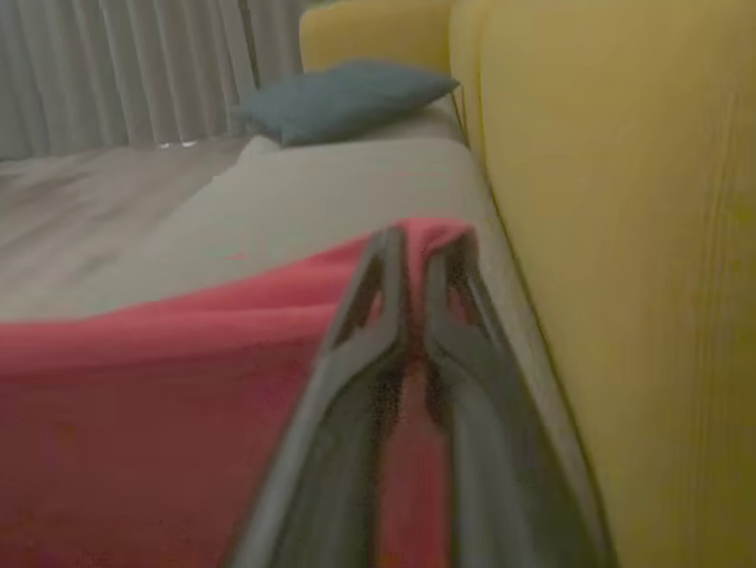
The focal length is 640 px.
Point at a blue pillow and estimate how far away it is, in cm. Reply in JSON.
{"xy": [336, 103], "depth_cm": 153.5}
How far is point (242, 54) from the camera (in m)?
3.541
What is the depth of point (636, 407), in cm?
39.3
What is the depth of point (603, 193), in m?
0.420
